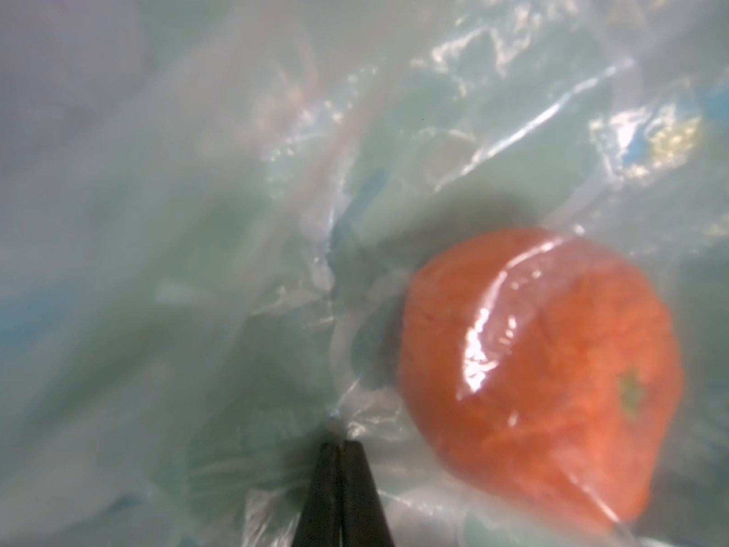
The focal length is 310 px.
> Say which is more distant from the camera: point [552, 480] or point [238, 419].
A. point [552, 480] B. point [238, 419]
B.
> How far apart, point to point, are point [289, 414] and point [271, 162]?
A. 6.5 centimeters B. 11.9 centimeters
A.
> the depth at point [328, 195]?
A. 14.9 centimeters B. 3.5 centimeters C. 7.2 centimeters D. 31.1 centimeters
C.
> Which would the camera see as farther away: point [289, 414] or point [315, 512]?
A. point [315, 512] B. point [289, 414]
B.
